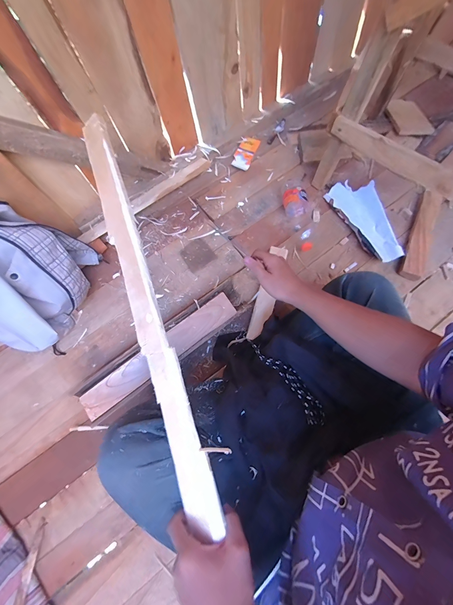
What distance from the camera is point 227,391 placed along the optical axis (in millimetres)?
446

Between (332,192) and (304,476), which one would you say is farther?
(332,192)

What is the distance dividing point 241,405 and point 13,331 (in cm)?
49.1

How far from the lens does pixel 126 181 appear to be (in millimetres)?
778

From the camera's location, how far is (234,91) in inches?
30.54

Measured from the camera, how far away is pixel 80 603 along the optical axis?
1.657ft

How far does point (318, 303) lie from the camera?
0.466 metres

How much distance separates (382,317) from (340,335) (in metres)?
0.067

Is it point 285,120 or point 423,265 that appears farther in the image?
point 285,120

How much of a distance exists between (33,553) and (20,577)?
0.110 feet

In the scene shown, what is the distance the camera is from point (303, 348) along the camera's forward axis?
467 millimetres

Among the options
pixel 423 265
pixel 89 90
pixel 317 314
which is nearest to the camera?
pixel 317 314

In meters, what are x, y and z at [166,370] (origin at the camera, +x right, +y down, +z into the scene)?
(-0.079, 0.090, 0.361)

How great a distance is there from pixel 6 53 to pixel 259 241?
1.975 feet

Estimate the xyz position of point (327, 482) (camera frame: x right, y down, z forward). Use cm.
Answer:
(11.9, 21.2, 32.4)

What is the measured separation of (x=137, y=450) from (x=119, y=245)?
290 mm

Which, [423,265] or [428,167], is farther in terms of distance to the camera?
[423,265]

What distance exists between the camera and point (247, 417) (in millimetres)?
420

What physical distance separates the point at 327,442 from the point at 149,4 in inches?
32.84

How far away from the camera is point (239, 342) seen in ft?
2.140

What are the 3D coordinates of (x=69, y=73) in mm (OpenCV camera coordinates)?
(-301, -437, 523)

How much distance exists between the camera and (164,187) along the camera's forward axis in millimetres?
755

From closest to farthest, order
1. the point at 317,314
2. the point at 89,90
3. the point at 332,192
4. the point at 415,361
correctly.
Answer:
the point at 415,361 < the point at 317,314 < the point at 89,90 < the point at 332,192
